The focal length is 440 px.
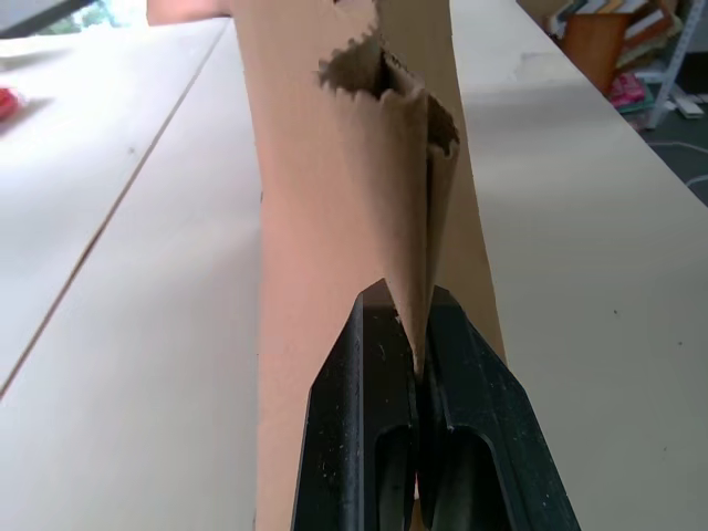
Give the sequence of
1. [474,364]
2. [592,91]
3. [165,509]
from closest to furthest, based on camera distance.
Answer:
1. [474,364]
2. [165,509]
3. [592,91]

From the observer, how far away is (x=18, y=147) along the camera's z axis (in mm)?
363

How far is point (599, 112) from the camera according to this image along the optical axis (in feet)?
1.086

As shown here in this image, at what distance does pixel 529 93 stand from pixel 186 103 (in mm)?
299

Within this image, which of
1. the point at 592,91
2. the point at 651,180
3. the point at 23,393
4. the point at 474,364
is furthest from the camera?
the point at 592,91

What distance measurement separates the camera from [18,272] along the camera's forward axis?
9.83 inches

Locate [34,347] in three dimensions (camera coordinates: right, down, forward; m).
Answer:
(-0.155, 0.039, 0.213)

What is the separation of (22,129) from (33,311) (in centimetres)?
25.0

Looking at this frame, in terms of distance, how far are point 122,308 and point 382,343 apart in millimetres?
200

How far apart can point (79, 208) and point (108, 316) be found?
0.363ft

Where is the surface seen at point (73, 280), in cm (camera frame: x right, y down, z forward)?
(-15.4, 0.7, 24.2)

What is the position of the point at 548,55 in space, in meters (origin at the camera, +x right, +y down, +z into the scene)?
(0.189, -0.204, 0.413)

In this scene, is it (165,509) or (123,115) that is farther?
(123,115)

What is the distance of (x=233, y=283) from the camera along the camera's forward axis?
0.748 ft

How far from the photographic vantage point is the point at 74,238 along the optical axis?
0.267 m

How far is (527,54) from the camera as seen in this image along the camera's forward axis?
418 millimetres

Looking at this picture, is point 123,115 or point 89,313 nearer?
point 89,313

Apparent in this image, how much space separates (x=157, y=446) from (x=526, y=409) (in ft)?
0.512

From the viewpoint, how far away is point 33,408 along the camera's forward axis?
0.626 ft

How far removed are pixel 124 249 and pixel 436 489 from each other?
24.6 centimetres

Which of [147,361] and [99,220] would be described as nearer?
[147,361]

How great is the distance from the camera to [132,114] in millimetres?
387

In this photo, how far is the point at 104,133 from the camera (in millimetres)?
366
